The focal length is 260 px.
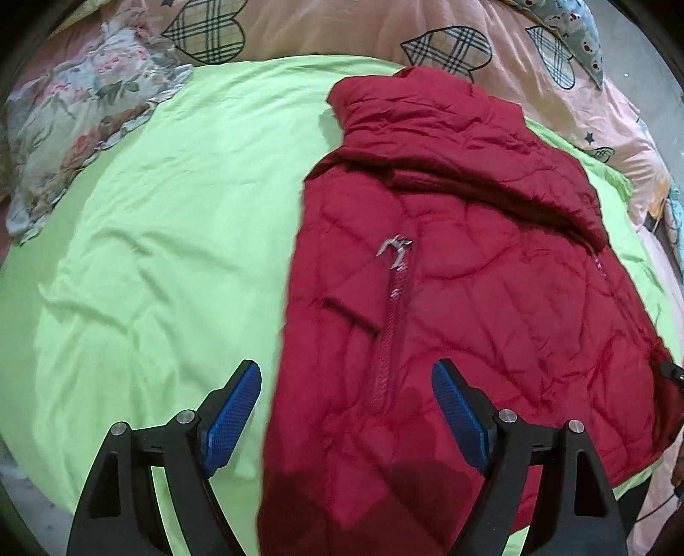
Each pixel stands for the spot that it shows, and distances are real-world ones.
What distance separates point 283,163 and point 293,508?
32.7 cm

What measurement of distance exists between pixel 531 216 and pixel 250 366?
0.311 metres

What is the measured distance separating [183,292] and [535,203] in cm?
35.4

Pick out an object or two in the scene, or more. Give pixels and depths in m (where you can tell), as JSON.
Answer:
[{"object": "red quilted jacket", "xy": [449, 299], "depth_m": 0.188}, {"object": "pink heart-print quilt", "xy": [342, 30]}, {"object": "green sheet", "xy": [149, 256], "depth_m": 0.206}]

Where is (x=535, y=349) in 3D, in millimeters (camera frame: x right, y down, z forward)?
(167, 54, 186)

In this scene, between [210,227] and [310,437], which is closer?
[310,437]

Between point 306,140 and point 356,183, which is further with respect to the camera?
point 306,140

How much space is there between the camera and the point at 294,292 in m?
0.184

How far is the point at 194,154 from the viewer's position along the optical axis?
28.2 cm

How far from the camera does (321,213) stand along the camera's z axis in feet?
0.730

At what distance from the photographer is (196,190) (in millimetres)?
253

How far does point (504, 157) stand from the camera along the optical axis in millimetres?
231

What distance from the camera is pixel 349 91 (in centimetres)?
26.9

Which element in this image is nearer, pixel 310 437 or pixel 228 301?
pixel 310 437

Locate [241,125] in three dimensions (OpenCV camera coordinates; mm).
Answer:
(-150, -237, 320)

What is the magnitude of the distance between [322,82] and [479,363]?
1.626 ft

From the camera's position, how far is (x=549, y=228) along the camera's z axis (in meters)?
0.250

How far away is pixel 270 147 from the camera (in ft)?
0.991
